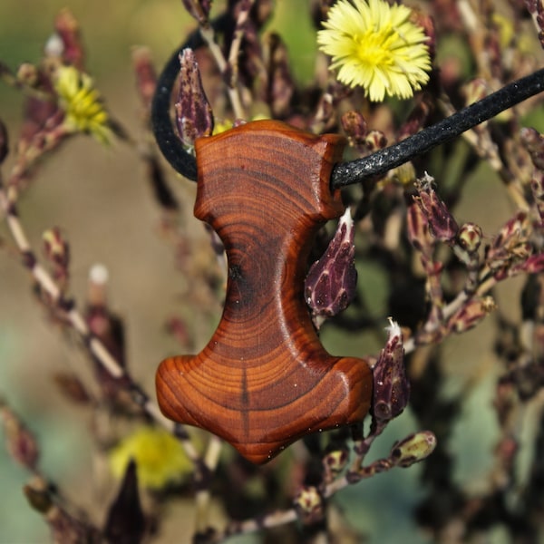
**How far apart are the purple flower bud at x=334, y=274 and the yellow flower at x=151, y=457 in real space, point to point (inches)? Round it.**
4in

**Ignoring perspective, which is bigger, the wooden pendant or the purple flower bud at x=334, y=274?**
The wooden pendant

